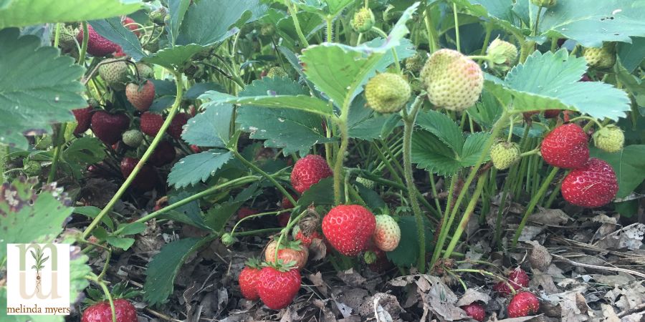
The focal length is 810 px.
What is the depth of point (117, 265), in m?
0.582
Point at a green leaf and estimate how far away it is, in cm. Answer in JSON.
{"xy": [557, 86], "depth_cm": 45.0}
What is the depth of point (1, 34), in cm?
42.4
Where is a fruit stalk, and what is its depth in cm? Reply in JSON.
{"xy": [411, 179], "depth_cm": 48.3}
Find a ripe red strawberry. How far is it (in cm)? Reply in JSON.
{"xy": [349, 228], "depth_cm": 45.8}
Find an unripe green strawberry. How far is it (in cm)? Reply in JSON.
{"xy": [452, 80], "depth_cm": 40.0}
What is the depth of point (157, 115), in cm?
63.9
